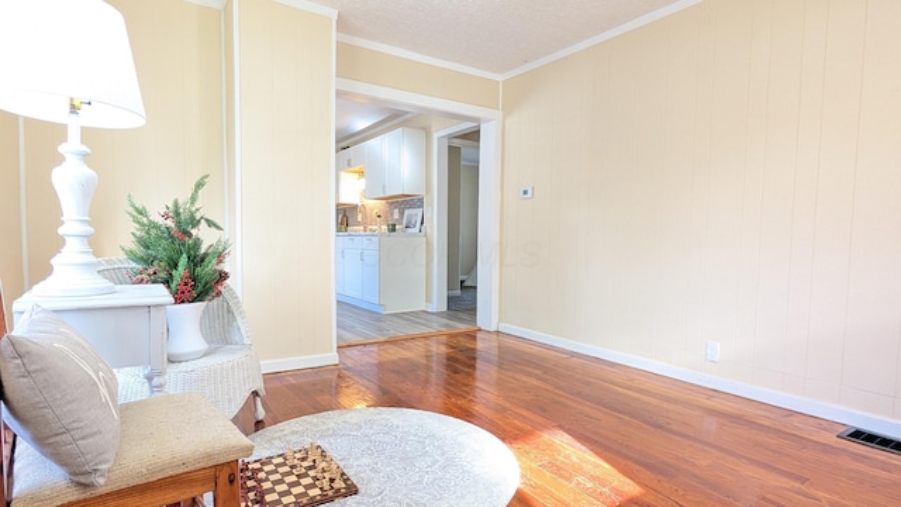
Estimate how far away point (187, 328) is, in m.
1.89
